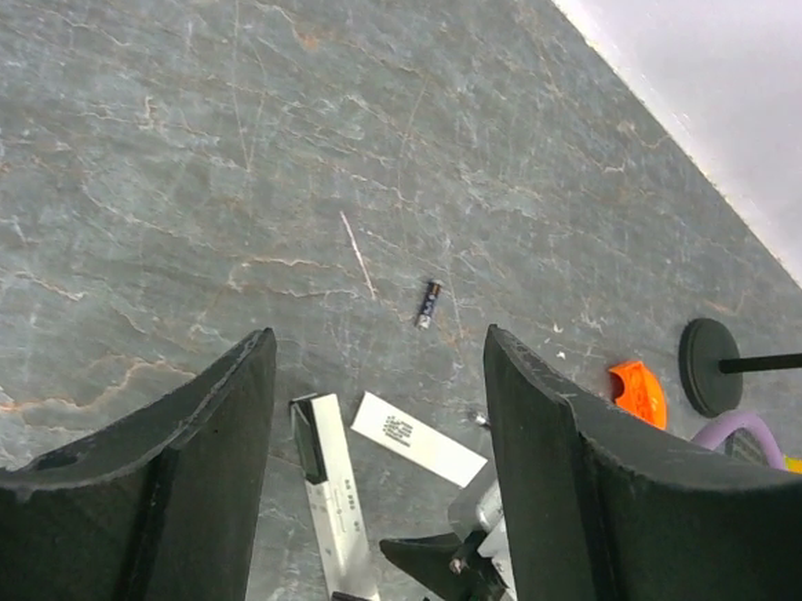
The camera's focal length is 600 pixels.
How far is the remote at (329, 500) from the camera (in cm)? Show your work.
Actual size ≈ 3.2 cm
Edge pixels: (309, 505), (357, 495)
Size in the image = √((357 − 309)² + (505 − 495)²) = 49 px
Distance from the camera = focal length × actual size ÷ size in the image = 600 × 3.2 ÷ 49 = 39.2 cm
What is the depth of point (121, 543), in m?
0.062
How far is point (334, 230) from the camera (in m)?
0.436
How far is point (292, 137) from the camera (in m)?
0.429
